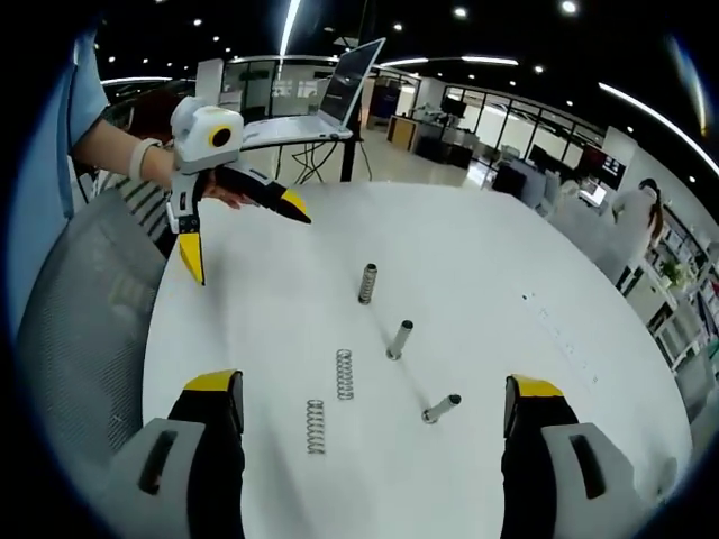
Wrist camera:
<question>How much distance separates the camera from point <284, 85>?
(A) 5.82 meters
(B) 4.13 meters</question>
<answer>B</answer>
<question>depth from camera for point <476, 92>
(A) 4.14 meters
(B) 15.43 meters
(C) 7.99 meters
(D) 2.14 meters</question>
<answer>A</answer>
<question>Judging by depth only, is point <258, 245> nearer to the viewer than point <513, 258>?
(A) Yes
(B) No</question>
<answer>A</answer>
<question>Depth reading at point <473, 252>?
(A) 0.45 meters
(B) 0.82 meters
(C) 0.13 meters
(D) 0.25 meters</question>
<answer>A</answer>
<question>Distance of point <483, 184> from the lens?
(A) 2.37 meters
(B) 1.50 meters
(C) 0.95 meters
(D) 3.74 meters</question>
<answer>D</answer>
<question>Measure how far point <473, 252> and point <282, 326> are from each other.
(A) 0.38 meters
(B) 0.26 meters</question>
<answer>A</answer>
